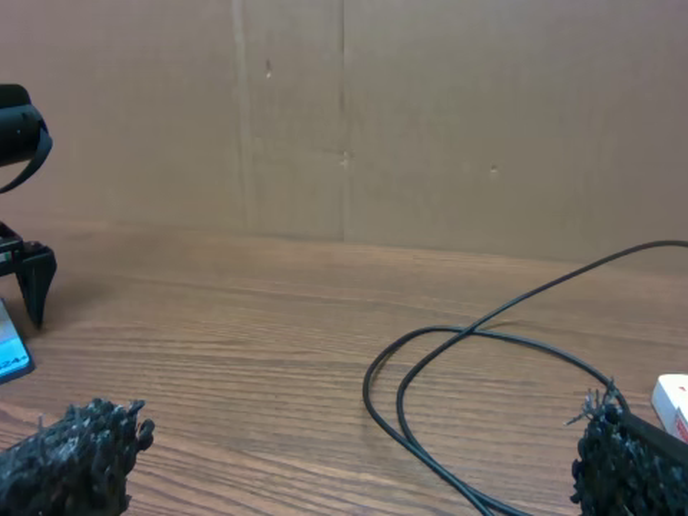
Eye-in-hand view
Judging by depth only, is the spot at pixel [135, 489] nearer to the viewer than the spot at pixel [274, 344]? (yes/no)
yes

